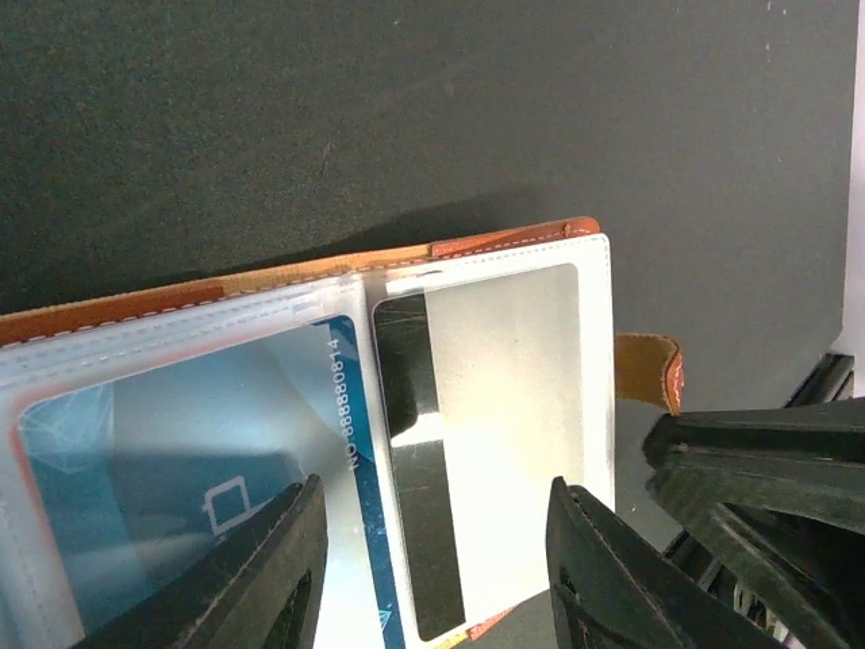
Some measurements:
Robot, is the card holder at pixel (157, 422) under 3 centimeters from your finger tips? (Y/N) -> N
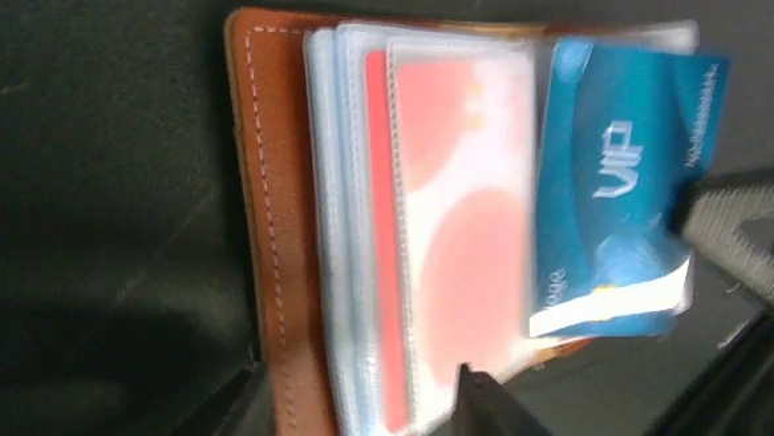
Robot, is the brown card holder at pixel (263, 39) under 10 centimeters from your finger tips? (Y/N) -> Y
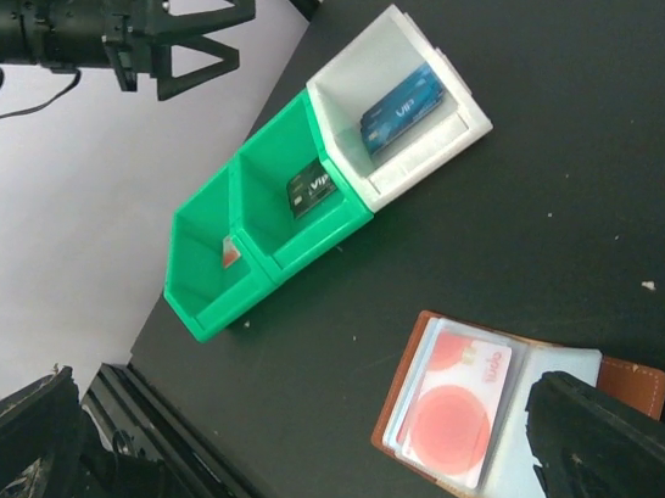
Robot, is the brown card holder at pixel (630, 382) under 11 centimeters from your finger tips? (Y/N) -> N
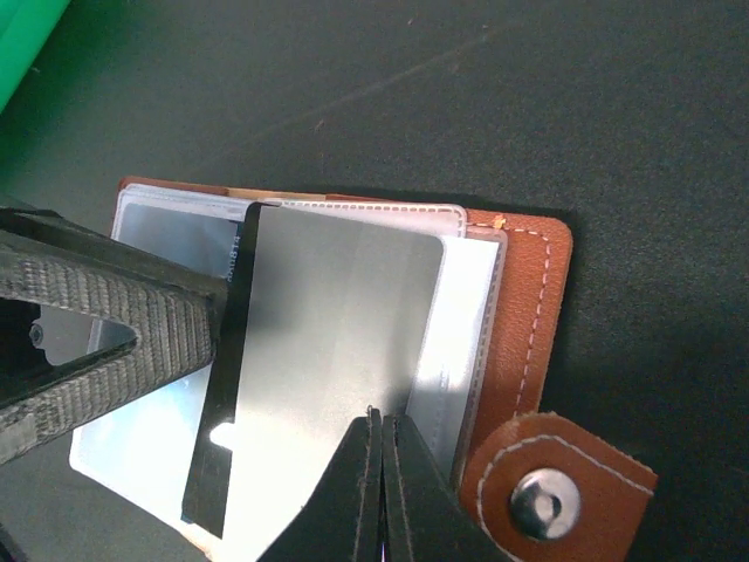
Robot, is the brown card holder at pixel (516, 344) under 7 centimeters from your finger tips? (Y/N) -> Y
